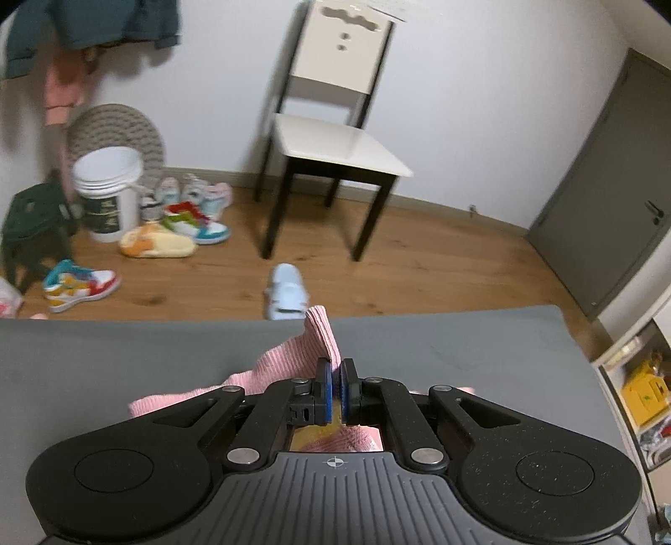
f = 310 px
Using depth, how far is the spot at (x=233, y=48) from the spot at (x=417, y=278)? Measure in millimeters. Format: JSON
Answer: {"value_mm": 1228}
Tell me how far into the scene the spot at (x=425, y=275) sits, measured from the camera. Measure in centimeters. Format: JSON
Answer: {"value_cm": 138}
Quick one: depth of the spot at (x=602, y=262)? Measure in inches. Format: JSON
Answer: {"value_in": 65}
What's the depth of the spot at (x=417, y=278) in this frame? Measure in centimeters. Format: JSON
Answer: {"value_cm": 133}
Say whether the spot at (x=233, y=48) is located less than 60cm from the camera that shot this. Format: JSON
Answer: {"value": false}
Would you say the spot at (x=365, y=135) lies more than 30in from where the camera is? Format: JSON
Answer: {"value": true}
